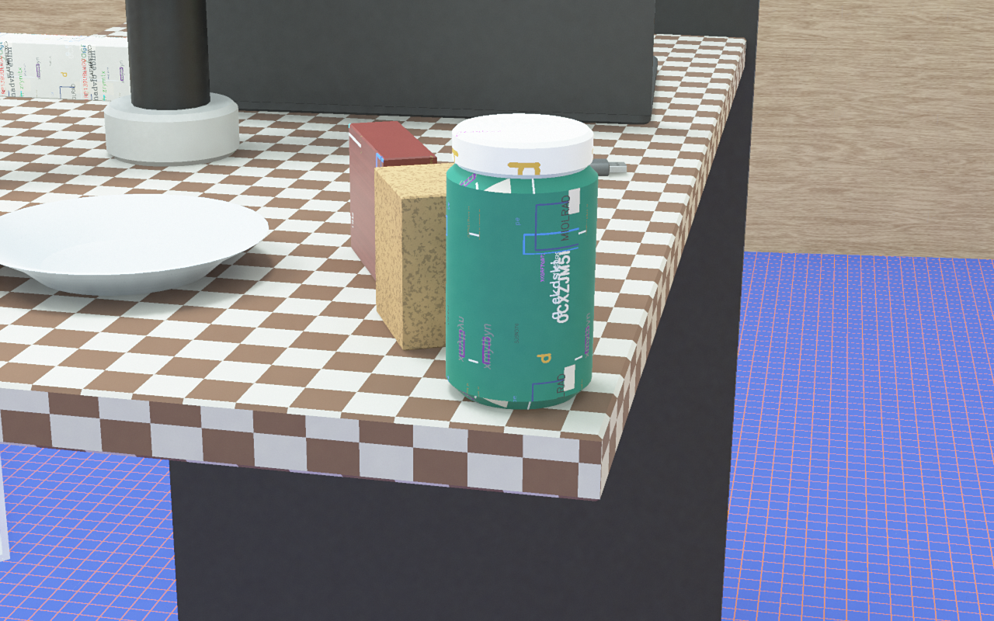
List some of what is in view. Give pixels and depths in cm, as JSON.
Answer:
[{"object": "plate", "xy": [126, 241], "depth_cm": 92.0}]

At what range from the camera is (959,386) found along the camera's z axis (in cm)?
329.5

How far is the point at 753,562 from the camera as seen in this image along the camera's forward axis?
2.572 m

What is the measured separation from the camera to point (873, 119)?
4.040m

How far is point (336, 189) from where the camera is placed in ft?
3.441

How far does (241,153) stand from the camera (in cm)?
114.0

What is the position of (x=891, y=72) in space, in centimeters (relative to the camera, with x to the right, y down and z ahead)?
(95.8, -57.7, 400.0)

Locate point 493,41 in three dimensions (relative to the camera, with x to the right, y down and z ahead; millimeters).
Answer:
(-3, -198, 1216)

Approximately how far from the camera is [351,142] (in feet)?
2.953

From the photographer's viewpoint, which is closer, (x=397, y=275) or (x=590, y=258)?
(x=590, y=258)

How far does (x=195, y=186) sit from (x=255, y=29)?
0.224m

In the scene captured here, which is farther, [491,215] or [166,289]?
[166,289]

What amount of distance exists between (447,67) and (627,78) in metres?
0.135

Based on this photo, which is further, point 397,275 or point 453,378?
point 397,275

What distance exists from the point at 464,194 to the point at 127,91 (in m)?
0.688

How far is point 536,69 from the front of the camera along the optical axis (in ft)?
4.019

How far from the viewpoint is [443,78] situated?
123.8 cm

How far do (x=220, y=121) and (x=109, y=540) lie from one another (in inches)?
64.77
